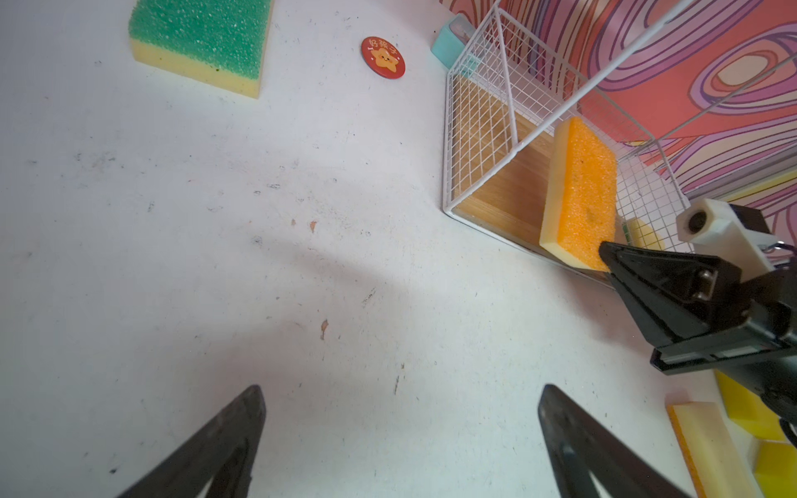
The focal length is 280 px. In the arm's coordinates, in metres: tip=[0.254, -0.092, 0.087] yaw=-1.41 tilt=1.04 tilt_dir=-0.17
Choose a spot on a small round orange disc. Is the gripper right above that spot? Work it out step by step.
Small round orange disc: pixel (383, 57)
Spot straight below the gripper: (329, 405)
Gap right in the picture ≈ 0.018 m
Gap up in the picture ≈ 0.295 m
Picture right, in the arm's axes = (cos(yaw), sin(yaw)) = (cos(-1.41), sin(-1.41)) = (0.160, -0.987)
Picture up, in the arm's axes = (-sin(yaw), cos(yaw)) = (0.987, 0.160)
Move = gap right × picture right + gap up × picture up = 0.018 × (0.160, -0.987) + 0.295 × (0.987, 0.160) = (0.294, 0.029) m
New position = tip + move = (0.254, -0.092) + (0.294, 0.029) = (0.548, -0.063) m
Distance to move = √(0.294² + 0.029²) = 0.295 m
Lined up (within 0.02 m)? 0.295 ≥ 0.02, so no
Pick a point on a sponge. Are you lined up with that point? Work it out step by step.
Sponge: pixel (200, 38)
Spot straight below the gripper: (329, 405)
Gap right in the picture ≈ -0.113 m
Gap up in the picture ≈ 0.196 m
Picture right, in the arm's axes = (cos(yaw), sin(yaw)) = (cos(-1.41), sin(-1.41)) = (0.160, -0.987)
Picture up, in the arm's axes = (-sin(yaw), cos(yaw)) = (0.987, 0.160)
Move = gap right × picture right + gap up × picture up = -0.113 × (0.160, -0.987) + 0.196 × (0.987, 0.160) = (0.175, 0.143) m
New position = tip + move = (0.254, -0.092) + (0.175, 0.143) = (0.429, 0.051) m
Distance to move = √(0.175² + 0.143²) = 0.226 m
Lined up (within 0.02 m)? 0.226 ≥ 0.02, so no
